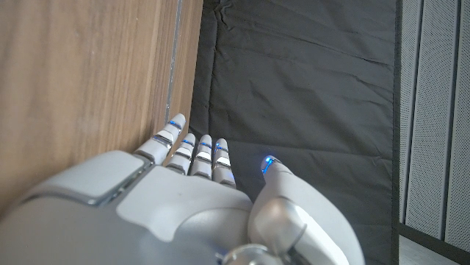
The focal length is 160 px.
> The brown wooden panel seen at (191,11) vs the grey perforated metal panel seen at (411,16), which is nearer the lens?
Looks like the brown wooden panel.
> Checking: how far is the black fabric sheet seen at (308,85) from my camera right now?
I'd estimate 59.2 cm.
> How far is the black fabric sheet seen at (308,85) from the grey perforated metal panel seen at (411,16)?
The distance is about 130.5 cm.
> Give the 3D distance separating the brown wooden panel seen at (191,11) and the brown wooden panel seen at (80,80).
Around 33.3 cm.
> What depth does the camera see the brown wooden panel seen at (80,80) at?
I'd say 8.1 cm.
